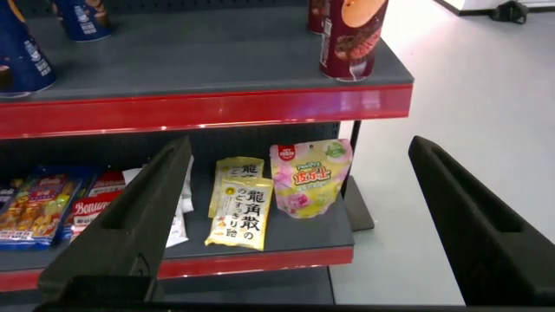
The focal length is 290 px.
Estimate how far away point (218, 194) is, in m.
0.723
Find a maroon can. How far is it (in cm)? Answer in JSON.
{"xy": [352, 35], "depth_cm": 29.5}
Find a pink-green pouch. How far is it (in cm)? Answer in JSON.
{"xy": [310, 177], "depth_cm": 61.3}
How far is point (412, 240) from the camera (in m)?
1.190
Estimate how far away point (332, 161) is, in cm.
59.7
